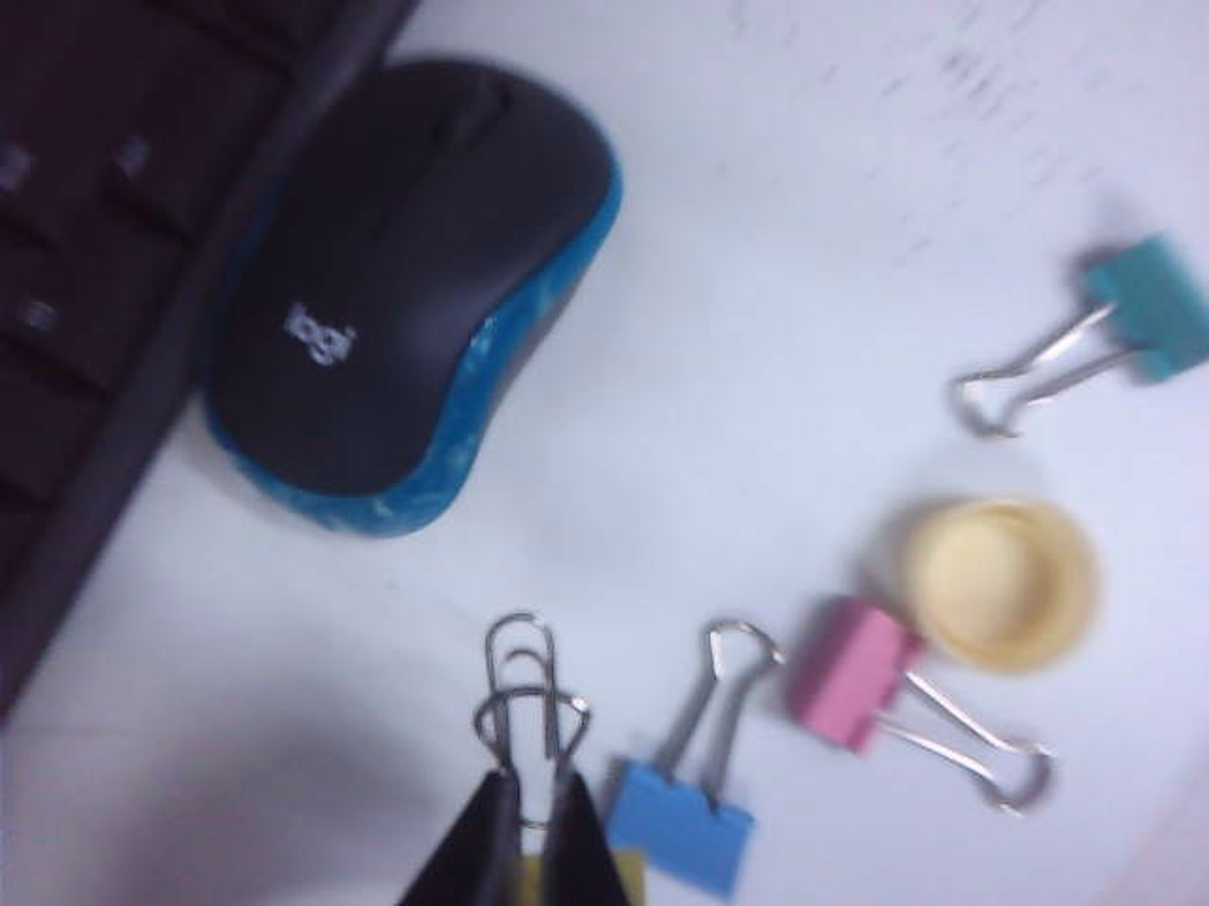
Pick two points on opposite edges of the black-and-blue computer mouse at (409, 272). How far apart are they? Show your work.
Real size ≈ 9.1 cm
Endpoints: (277, 502), (523, 76)
Size in the image = √((523 - 277)² + (502 - 76)²) = 492 px
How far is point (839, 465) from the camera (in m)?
0.169
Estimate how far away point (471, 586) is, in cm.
17.1
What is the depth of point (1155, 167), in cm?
17.1
